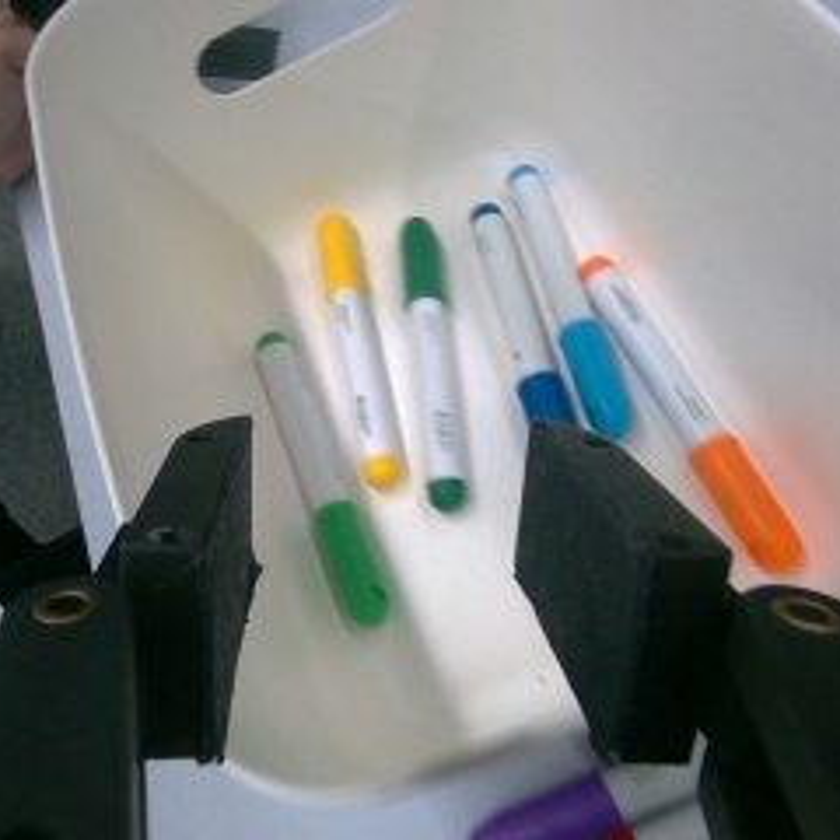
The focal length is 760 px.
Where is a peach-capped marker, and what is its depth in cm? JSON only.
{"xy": [761, 523], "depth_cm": 23.4}
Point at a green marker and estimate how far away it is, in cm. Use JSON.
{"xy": [446, 460], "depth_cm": 28.3}
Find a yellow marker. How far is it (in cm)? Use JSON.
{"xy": [348, 288], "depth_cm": 32.3}
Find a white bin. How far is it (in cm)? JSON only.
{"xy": [827, 239], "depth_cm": 19.3}
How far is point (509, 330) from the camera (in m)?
0.294
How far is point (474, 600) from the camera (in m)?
0.267
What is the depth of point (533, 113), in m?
0.316
